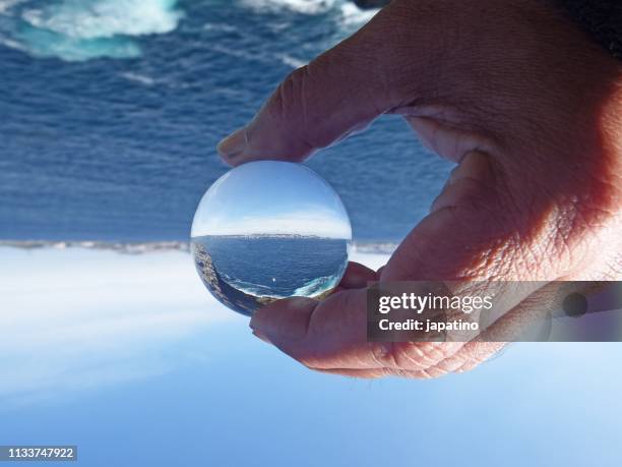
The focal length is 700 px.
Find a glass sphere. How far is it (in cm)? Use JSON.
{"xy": [270, 236], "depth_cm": 25.6}
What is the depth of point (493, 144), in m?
0.198
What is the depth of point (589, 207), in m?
0.192
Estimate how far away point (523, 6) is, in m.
0.203
